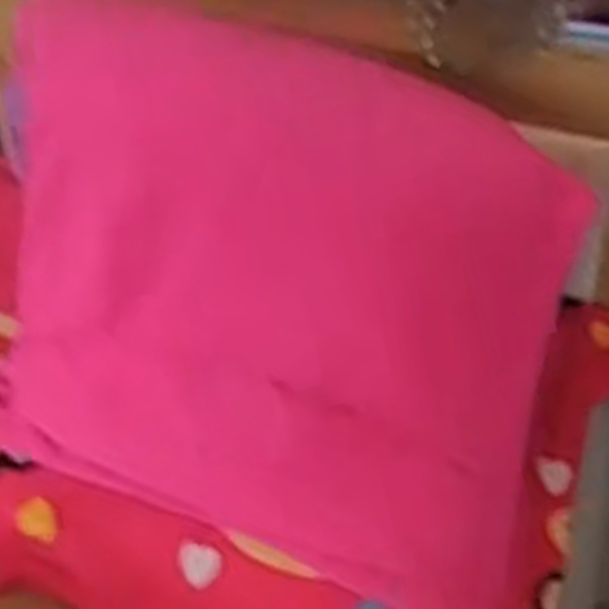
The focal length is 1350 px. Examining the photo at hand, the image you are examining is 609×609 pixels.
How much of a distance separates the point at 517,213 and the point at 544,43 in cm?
16.2

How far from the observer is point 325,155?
1027 mm

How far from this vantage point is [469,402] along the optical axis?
1.039 meters

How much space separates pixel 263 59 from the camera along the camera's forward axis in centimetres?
102.0

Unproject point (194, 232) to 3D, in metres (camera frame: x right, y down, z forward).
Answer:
(-0.083, -0.055, 1.045)

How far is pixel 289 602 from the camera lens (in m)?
1.110

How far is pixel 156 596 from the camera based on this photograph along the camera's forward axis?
1141 mm

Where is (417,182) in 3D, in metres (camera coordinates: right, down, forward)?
(0.087, -0.093, 1.030)

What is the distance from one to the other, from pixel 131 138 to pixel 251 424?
242 mm

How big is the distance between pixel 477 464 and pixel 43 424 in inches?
15.29

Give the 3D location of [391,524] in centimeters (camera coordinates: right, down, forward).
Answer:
(7.0, 17.4, 106.5)

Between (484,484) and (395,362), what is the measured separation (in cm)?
11.9

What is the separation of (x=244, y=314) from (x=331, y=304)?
69 mm

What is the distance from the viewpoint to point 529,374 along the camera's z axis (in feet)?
3.414

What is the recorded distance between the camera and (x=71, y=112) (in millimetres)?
1046

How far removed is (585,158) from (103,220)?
0.399m

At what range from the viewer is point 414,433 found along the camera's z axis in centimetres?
104.9

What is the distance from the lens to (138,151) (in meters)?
1.038
